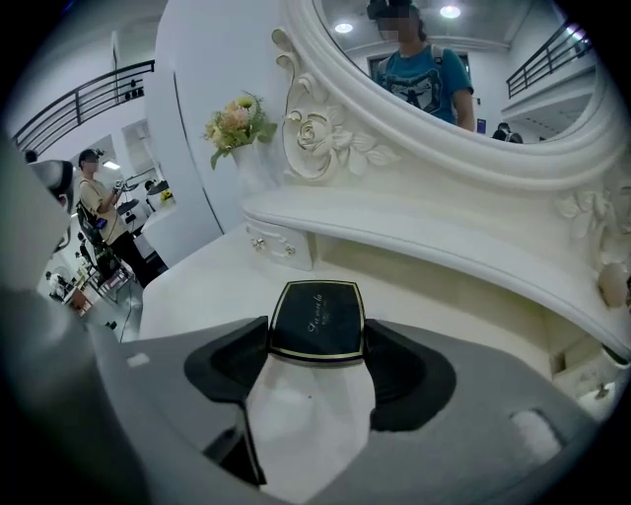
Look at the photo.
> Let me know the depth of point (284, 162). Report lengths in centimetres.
roughly 32.6 centimetres
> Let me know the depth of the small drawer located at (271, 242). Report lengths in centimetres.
roughly 22.6 centimetres
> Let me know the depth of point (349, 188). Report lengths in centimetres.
roughly 23.7 centimetres
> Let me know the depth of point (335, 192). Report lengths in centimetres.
roughly 23.6 centimetres
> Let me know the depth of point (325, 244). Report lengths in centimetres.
roughly 23.1 centimetres
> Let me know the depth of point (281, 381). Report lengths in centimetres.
roughly 11.2 centimetres
